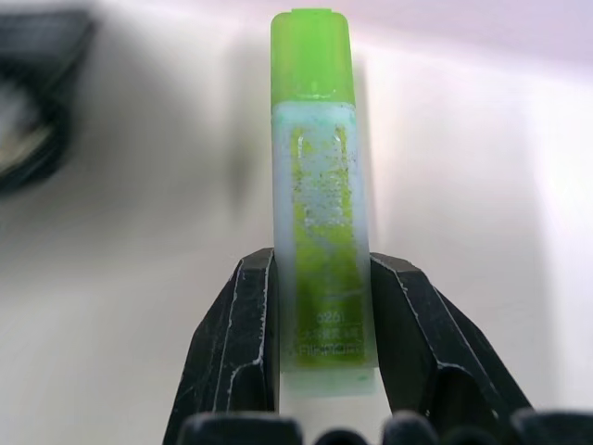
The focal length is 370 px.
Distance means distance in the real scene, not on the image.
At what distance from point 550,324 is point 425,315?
7.9 cm

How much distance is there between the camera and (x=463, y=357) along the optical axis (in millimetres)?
60

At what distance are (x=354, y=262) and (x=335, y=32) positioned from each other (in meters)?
0.06

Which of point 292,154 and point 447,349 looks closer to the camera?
point 447,349

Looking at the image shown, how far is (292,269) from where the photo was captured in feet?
0.28

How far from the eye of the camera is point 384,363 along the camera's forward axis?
3.07 inches

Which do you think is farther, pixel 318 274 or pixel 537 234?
pixel 537 234

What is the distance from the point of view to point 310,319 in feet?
0.27

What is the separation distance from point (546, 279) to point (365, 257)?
0.08 m

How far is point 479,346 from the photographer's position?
0.205 ft

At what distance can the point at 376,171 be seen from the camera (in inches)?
4.99

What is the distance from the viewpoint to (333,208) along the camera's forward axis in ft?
0.29

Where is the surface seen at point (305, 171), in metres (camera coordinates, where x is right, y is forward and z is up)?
(0.003, 0.090, 0.012)

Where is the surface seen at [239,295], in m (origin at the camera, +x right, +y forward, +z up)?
(-0.010, 0.070, -0.014)

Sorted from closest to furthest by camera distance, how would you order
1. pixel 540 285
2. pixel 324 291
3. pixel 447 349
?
pixel 447 349 → pixel 324 291 → pixel 540 285

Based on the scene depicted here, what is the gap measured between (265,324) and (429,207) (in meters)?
0.08

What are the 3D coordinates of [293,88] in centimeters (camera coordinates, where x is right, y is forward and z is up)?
(0.0, 9.6, 3.5)

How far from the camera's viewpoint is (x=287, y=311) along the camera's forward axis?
85 mm

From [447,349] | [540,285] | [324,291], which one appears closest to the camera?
[447,349]

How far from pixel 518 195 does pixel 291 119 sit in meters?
0.09

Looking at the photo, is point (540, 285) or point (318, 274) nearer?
point (318, 274)

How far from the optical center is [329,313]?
3.29 inches

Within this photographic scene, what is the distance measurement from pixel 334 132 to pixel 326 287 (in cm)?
3.9
